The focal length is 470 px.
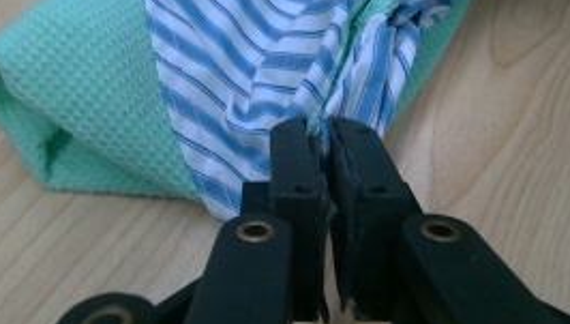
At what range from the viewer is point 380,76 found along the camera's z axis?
0.12m

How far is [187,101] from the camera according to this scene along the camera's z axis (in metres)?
0.12

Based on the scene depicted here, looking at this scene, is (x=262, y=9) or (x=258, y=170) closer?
(x=258, y=170)

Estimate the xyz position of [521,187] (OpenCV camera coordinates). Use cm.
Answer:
(6.7, 0.7, 13.3)

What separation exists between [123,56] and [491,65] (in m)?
0.12

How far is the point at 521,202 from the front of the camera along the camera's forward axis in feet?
0.43

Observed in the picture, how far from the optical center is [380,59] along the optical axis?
0.12 metres

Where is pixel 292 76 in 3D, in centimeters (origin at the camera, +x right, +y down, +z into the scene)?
(0.2, -2.3, 12.1)

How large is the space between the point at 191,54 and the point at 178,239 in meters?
0.05

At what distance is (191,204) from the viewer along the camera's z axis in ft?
0.45

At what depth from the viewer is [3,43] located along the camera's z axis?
0.327 feet

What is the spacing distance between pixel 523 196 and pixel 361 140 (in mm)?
67

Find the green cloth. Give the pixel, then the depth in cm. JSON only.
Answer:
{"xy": [73, 76], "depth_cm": 10.8}

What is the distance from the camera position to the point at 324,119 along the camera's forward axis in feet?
0.35

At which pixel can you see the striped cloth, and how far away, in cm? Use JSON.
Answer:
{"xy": [266, 11], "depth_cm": 14.1}

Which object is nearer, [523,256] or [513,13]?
[523,256]

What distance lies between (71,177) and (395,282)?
10.2 cm

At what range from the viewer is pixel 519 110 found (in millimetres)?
144
